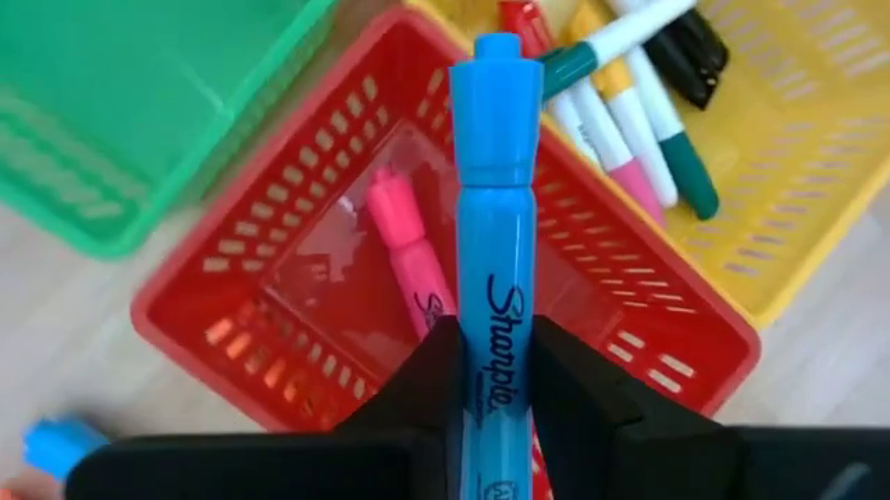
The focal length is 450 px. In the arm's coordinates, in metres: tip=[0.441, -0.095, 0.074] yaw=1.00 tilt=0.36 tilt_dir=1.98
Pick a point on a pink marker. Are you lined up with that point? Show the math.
Pink marker: at (410, 257)
Where the gripper would land: (443, 295)
Error right in the picture ≈ -0.012 m
Error up in the picture ≈ 0.015 m
Picture right, in the arm's axes = (cos(yaw), sin(yaw)) = (cos(1.00), sin(1.00)) = (0.540, 0.841)
Picture up, in the arm's axes = (-sin(yaw), cos(yaw)) = (-0.841, 0.540)
Move = error right × picture right + error up × picture up = -0.012 × (0.540, 0.841) + 0.015 × (-0.841, 0.540) = (-0.019, -0.002) m
Target = tip + move = (0.441, -0.095) + (-0.019, -0.002) = (0.422, -0.097) m
Length of the move = √((-0.019)² + (-0.002)²) = 0.019 m
Lined up (within 0.02 m)? 0.019 < 0.02, so yes
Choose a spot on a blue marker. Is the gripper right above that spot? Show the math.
Blue marker: at (495, 238)
Where the gripper would land: (443, 295)
Error right in the picture ≈ -0.007 m (measured parallel to the ground, though from here the point appears right of the landing spot)
Error up in the picture ≈ 0.023 m
Picture right, in the arm's axes = (cos(yaw), sin(yaw)) = (cos(1.00), sin(1.00)) = (0.540, 0.841)
Picture up, in the arm's axes = (-sin(yaw), cos(yaw)) = (-0.841, 0.540)
Move = error right × picture right + error up × picture up = -0.007 × (0.540, 0.841) + 0.023 × (-0.841, 0.540) = (-0.023, 0.007) m
Target = tip + move = (0.441, -0.095) + (-0.023, 0.007) = (0.418, -0.088) m
Length of the move = √((-0.023)² + 0.007²) = 0.024 m
Lined up (within 0.02 m)? 0.024 ≥ 0.02, so no
